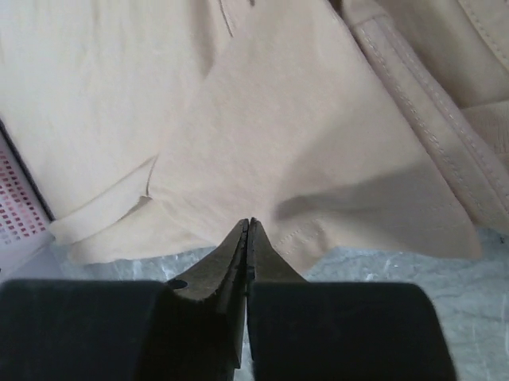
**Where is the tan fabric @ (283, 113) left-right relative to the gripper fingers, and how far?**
My estimate is 1.6 cm to the right.

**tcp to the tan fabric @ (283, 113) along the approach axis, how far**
4.7 cm ahead.

